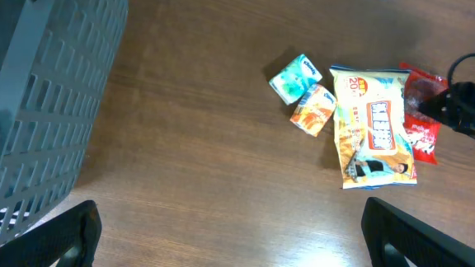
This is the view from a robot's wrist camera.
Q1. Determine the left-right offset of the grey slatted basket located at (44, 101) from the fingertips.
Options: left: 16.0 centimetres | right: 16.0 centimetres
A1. left: 16.0 centimetres

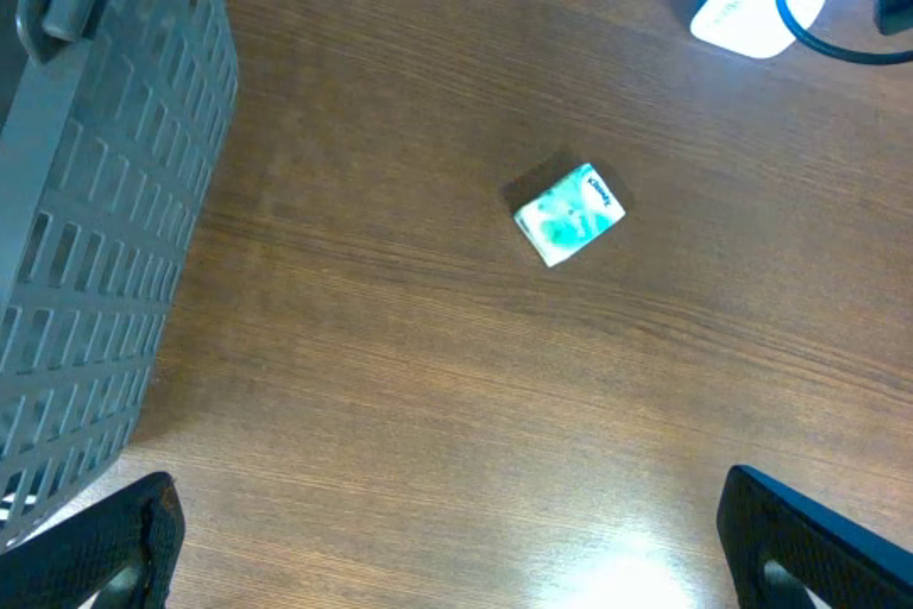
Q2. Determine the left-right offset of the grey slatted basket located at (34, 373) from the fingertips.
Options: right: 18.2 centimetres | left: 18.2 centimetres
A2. left: 18.2 centimetres

